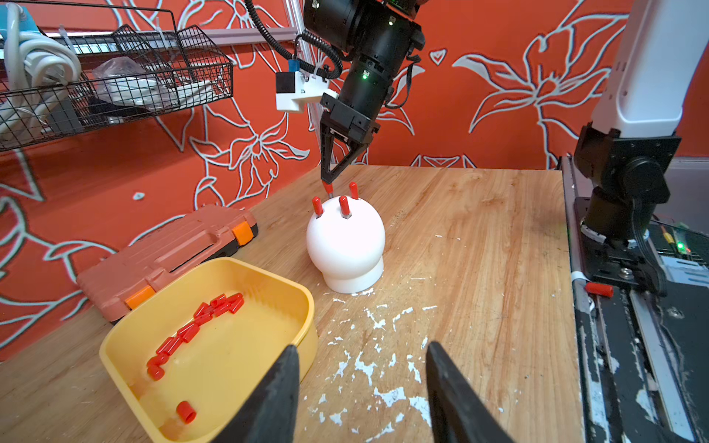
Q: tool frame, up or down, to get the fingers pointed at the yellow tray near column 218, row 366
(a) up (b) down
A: b
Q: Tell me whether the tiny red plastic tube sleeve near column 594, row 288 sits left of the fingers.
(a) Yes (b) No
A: b
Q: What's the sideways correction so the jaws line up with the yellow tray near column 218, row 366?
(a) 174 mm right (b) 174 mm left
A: b
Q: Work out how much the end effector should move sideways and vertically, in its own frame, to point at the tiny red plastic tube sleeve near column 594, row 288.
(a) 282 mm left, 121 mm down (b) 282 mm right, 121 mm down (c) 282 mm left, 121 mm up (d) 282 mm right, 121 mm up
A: b
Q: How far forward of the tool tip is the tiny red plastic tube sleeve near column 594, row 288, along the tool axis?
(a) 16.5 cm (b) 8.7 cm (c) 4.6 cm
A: a
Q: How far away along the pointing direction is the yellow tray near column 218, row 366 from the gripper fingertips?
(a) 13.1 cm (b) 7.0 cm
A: a
